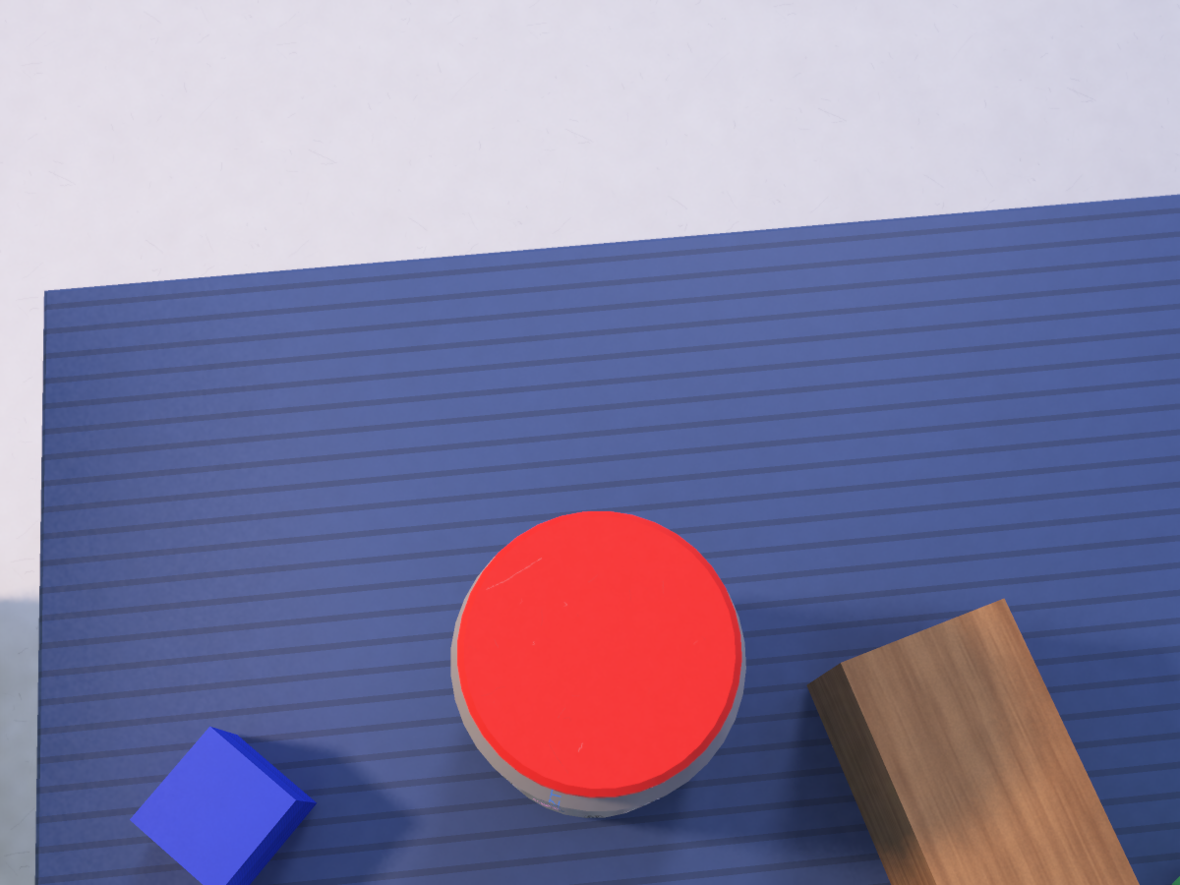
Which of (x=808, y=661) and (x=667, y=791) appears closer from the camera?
(x=667, y=791)

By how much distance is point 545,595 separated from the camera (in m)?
0.36

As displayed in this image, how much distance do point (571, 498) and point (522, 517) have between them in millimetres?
20

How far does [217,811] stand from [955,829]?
23.9cm

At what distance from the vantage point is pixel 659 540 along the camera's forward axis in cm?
36.9

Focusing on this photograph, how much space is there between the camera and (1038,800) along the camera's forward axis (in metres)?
0.43

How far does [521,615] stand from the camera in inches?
14.30

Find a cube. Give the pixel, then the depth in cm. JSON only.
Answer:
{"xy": [223, 810], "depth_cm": 45.1}

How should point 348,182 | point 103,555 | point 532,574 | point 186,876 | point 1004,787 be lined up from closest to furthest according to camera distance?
point 532,574 < point 1004,787 < point 186,876 < point 103,555 < point 348,182

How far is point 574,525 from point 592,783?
6.8 cm

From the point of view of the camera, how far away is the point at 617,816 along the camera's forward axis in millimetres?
490

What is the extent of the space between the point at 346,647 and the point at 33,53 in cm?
100.6

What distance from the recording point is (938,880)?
42.1 cm

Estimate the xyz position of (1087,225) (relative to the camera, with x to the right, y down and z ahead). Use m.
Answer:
(0.204, -0.089, 0.557)

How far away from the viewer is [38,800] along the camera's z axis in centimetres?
48.9

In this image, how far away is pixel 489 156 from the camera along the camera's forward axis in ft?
4.16

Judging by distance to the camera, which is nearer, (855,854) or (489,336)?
(855,854)

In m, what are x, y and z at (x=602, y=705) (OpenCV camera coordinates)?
(0.003, 0.069, 0.357)
